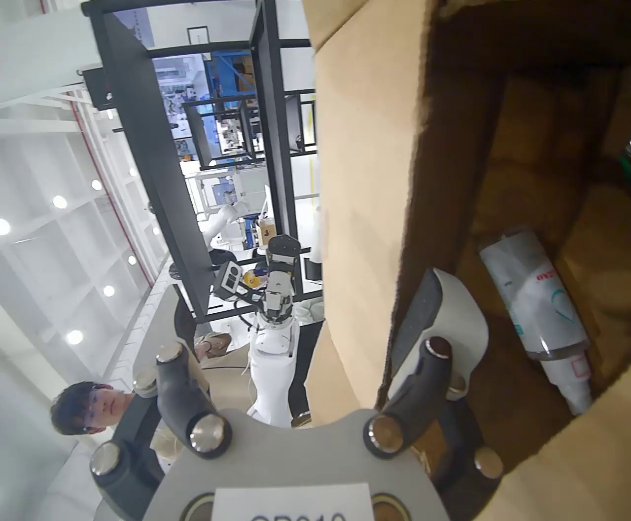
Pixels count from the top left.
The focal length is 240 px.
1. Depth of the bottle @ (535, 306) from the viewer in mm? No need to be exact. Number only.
152
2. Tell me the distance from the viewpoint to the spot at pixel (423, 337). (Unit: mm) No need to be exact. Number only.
73
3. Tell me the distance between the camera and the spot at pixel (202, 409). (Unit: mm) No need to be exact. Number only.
65
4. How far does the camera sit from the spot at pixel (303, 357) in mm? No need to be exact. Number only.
854
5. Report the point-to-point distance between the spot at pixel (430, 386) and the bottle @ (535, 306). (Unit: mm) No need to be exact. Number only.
155
